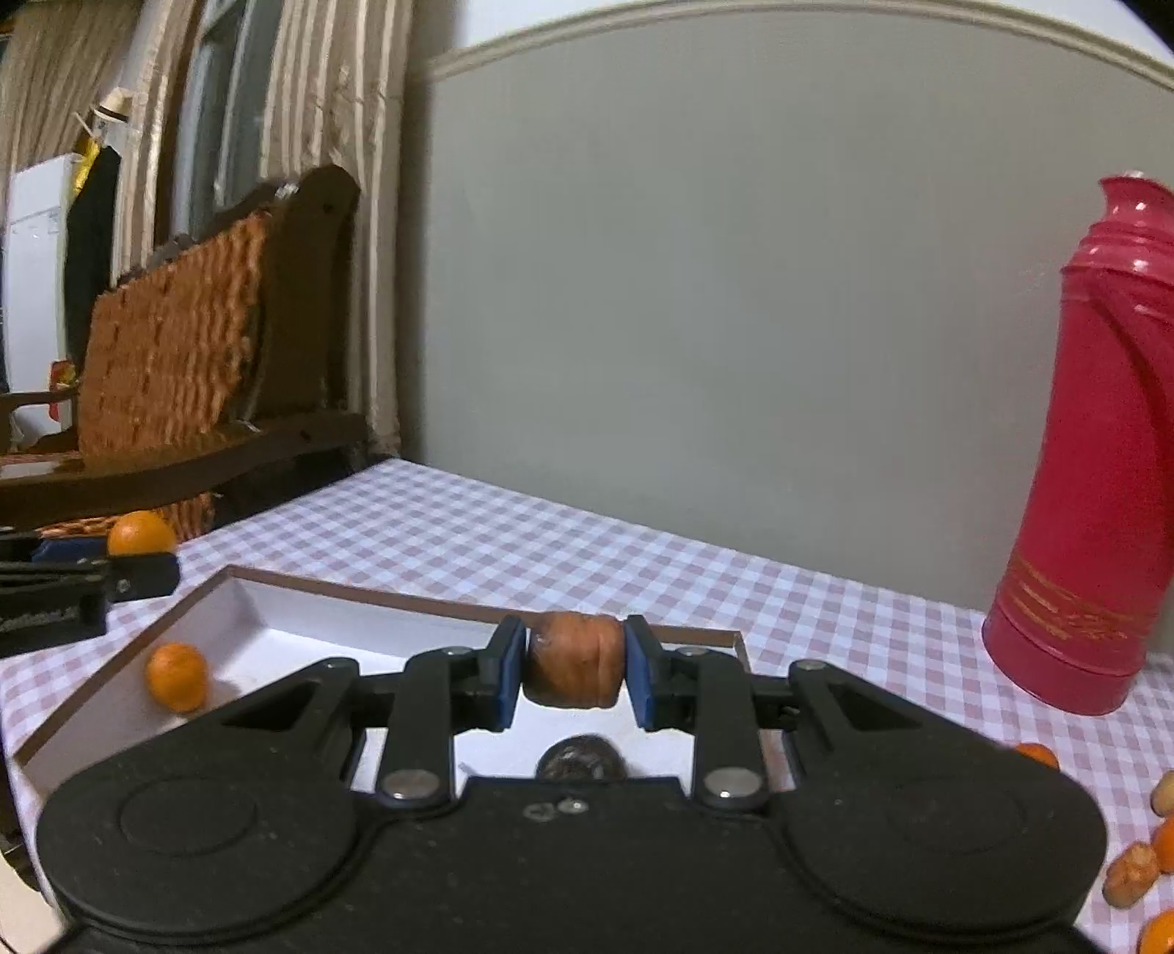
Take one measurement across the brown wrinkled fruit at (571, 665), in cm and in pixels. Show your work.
Physical size ~ 2.4 cm
Edges: (571, 611), (571, 709)
Apparent size = 709 - 611 = 98 px
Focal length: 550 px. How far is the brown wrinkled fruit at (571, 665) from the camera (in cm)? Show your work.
Depth = focal length * physical size / apparent size = 550 * 2.4 / 98 = 13.5 cm
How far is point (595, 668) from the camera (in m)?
0.124
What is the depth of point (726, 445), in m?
0.502
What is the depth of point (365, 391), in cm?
67.8
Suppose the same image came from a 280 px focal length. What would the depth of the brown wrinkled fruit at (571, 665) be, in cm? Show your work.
Depth = focal length * physical size / apparent size = 280 * 2.4 / 98 = 6.9 cm
